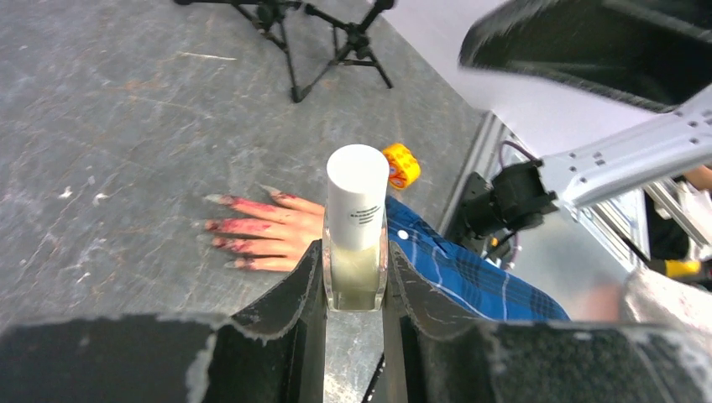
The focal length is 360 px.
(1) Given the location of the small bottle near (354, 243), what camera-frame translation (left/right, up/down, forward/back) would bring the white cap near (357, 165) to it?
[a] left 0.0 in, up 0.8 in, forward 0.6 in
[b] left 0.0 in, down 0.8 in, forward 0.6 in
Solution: b
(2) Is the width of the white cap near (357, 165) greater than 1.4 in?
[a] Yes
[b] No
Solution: b
